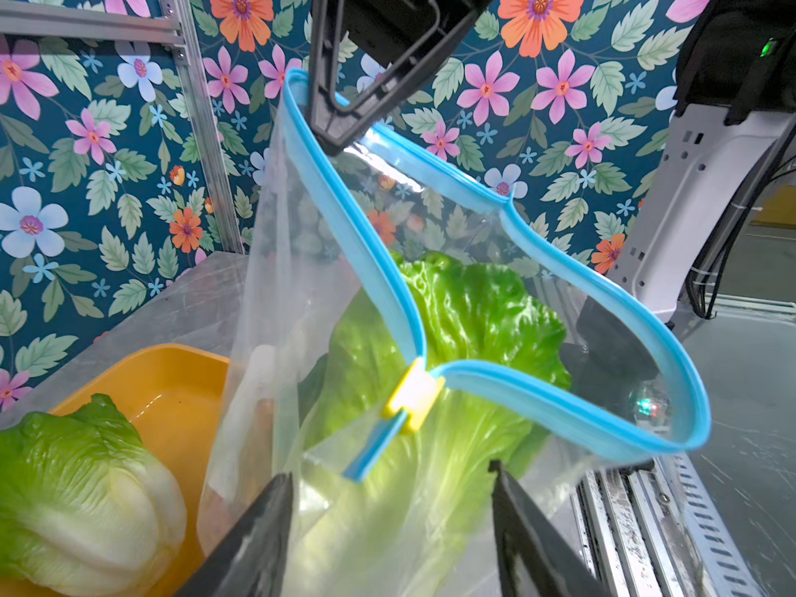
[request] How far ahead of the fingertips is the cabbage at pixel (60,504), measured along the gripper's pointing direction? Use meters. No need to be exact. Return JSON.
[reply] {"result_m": 0.10}
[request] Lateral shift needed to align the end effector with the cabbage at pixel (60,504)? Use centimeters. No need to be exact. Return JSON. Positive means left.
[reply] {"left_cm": 27}
